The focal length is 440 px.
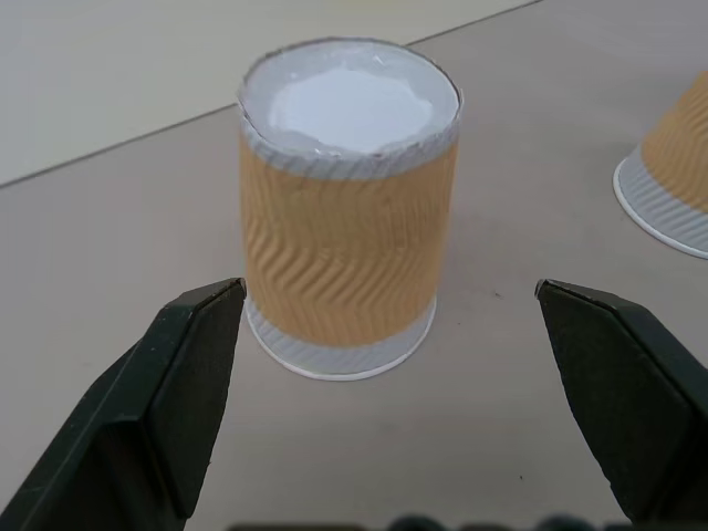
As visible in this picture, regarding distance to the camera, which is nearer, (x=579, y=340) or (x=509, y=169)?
(x=579, y=340)

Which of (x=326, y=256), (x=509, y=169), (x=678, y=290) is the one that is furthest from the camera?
(x=509, y=169)

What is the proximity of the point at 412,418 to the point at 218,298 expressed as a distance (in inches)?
3.06

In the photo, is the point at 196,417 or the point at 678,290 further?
the point at 678,290

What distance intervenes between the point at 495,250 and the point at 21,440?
0.574 ft

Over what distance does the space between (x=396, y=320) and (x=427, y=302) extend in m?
0.017

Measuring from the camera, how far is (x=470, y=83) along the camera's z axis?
0.257 m

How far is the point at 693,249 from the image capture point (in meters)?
0.185

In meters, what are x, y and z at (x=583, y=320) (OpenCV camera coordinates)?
(0.045, 0.011, 0.085)

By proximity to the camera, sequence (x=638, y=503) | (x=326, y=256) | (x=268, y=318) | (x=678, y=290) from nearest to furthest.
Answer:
(x=638, y=503)
(x=326, y=256)
(x=268, y=318)
(x=678, y=290)

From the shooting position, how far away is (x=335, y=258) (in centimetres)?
11.0

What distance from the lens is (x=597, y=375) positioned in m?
0.079

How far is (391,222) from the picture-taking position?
0.106m

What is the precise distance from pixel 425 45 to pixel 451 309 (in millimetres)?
201

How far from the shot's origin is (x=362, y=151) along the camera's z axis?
0.091 metres

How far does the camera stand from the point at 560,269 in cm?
17.7

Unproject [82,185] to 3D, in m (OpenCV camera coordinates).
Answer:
(-0.123, -0.037, 0.196)

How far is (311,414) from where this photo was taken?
136mm

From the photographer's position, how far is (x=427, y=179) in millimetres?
104

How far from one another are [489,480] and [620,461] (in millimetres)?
55

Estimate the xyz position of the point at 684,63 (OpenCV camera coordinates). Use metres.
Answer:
(0.212, -0.131, 0.279)

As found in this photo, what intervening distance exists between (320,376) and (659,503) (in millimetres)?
98

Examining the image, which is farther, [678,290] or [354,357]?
[678,290]
